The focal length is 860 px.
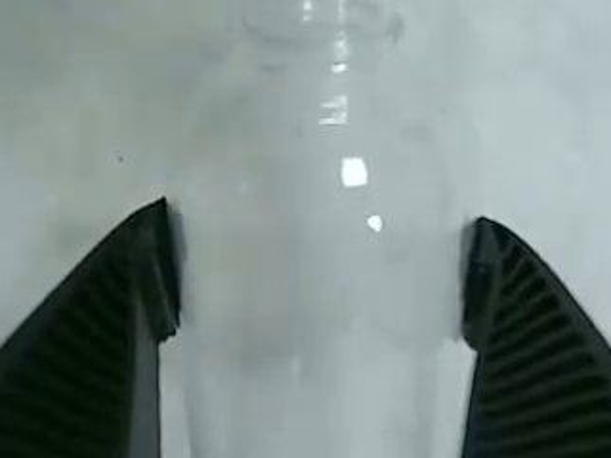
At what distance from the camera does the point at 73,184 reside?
0.591ft

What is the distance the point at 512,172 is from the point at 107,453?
108 millimetres

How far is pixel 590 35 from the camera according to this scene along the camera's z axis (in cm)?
16.2

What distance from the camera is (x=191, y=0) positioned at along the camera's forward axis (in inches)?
6.46

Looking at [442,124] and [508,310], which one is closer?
[508,310]

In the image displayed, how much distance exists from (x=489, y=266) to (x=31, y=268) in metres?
0.106

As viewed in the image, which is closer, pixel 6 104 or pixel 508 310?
pixel 508 310

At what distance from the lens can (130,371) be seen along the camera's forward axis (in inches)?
4.10

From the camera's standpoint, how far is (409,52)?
6.48 inches

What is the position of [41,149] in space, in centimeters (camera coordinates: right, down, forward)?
(-5.4, -1.6, 17.8)

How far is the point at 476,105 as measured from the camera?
168 millimetres

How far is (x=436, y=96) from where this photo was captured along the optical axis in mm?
167

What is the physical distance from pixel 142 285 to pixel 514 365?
5.1cm

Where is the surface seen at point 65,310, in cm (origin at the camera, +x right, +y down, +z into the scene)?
(-3.0, 1.0, 11.1)

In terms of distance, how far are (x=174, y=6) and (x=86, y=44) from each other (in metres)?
0.019

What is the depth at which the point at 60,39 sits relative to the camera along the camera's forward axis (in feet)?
0.554

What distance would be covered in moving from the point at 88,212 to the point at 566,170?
99 mm

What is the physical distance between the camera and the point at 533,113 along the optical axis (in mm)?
168

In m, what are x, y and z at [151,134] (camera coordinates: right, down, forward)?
(-0.031, -0.019, 0.175)
